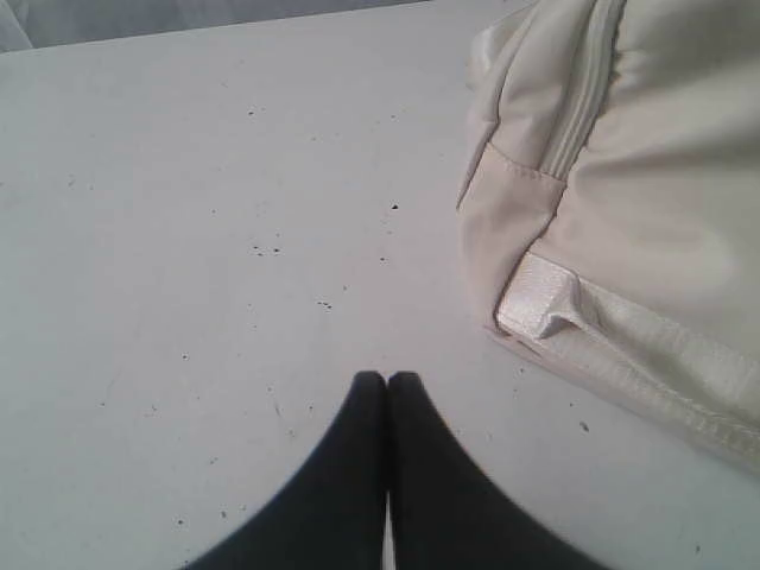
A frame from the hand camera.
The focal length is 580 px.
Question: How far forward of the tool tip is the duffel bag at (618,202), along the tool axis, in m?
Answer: For the fingertips to be even with the duffel bag at (618,202), the arm must advance 0.153 m.

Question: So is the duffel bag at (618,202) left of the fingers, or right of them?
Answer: In this image, the duffel bag at (618,202) sits on the gripper's right.

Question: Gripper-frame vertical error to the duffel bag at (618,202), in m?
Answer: From the hand camera's perspective, the duffel bag at (618,202) is offset from the gripper centerline by 0.003 m up.

